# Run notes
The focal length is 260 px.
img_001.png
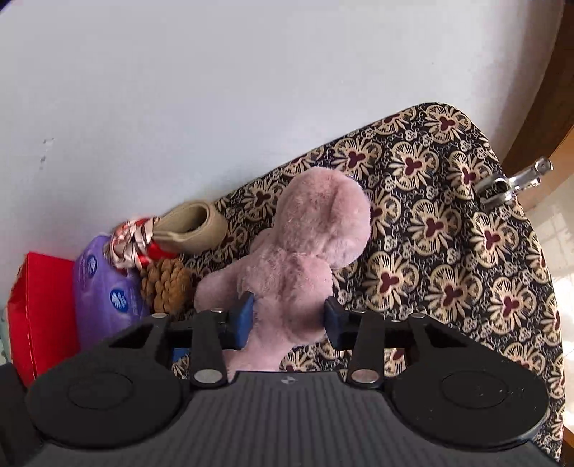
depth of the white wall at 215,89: 0.142 m.
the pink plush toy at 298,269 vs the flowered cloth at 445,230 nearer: The pink plush toy.
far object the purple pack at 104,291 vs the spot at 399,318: The purple pack at 104,291.
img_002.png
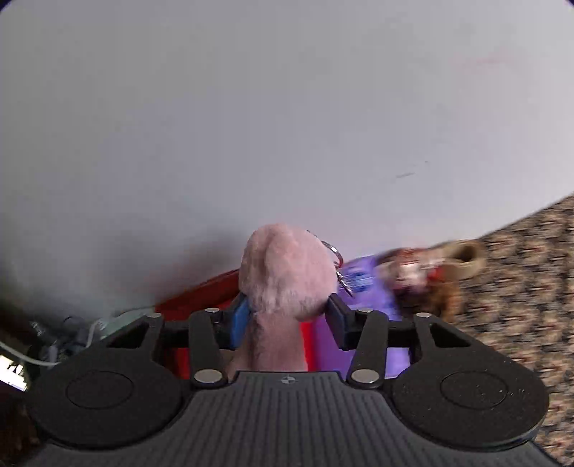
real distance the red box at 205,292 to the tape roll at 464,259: 0.367 m.
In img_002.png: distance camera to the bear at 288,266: 0.121 m.
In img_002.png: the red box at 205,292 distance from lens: 0.392 m.
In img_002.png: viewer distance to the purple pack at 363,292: 0.289 m.
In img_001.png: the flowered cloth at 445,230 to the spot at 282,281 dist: 0.121 m.
